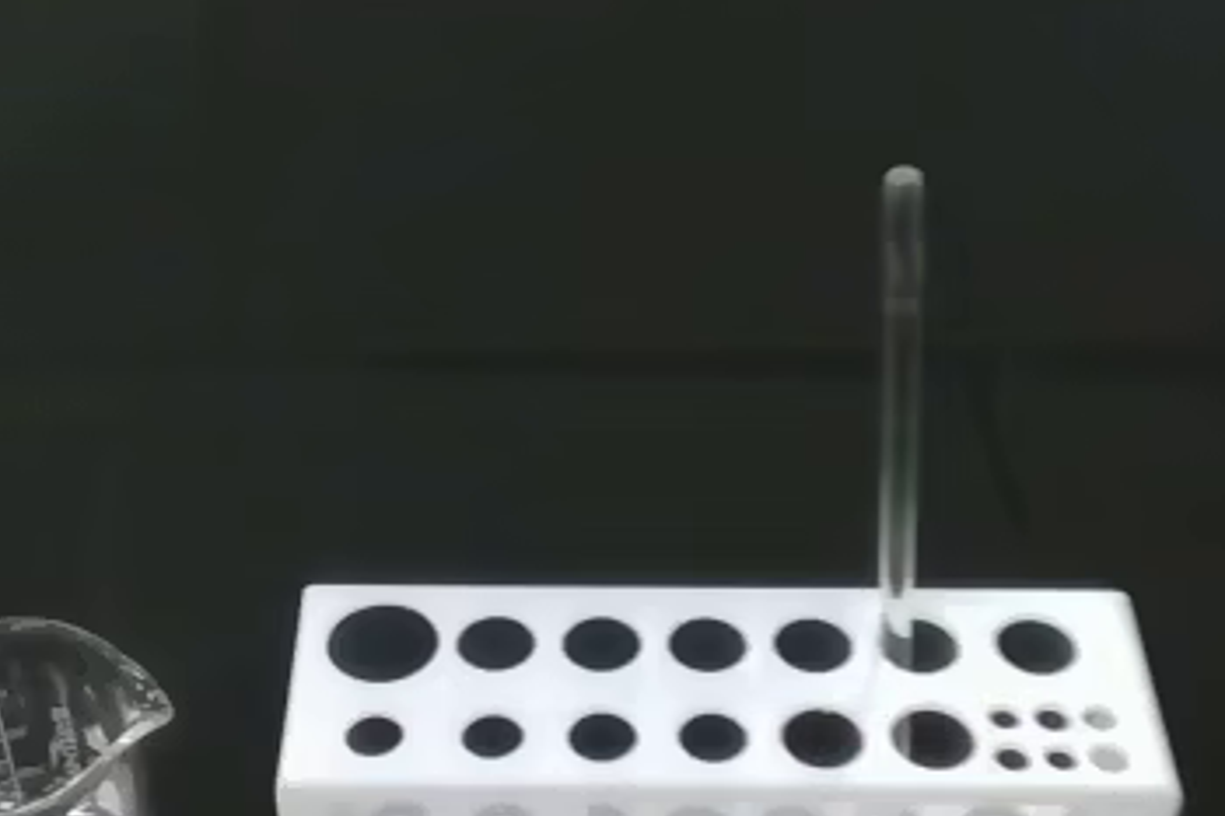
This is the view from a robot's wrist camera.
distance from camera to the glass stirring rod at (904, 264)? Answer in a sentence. I'd estimate 481 millimetres.
